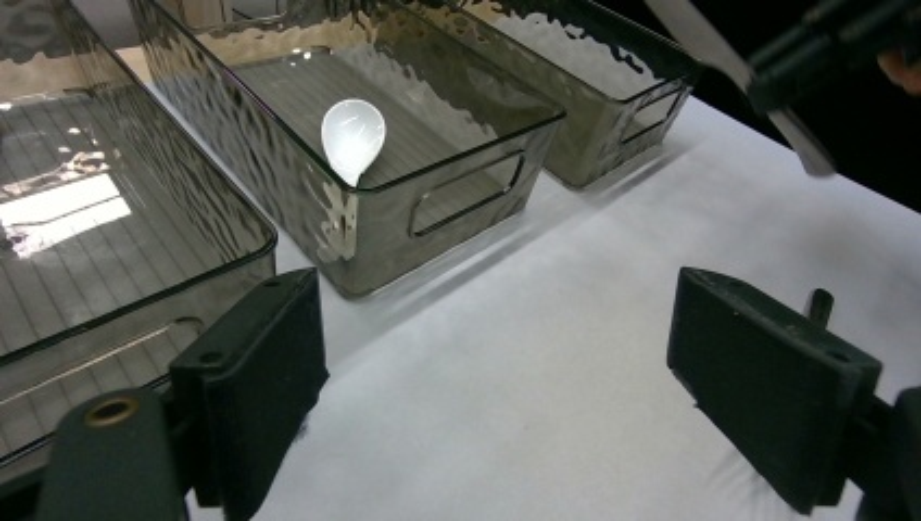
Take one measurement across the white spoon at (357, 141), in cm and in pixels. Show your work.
Physical span ≈ 4.4 cm
Edges: (325, 118), (376, 155)
Span in the image = √((376 - 325)² + (155 - 118)²) = 63 px
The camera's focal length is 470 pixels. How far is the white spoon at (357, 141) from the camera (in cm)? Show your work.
Distance from the camera = focal length · physical span / span in the image = 470 · 4.4 / 63 = 32.8 cm
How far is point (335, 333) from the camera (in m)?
0.235
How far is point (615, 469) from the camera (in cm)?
21.6
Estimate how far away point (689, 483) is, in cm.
21.9
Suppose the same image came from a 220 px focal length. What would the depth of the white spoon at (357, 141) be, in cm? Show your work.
Distance from the camera = focal length · physical span / span in the image = 220 · 4.4 / 63 = 15.4 cm
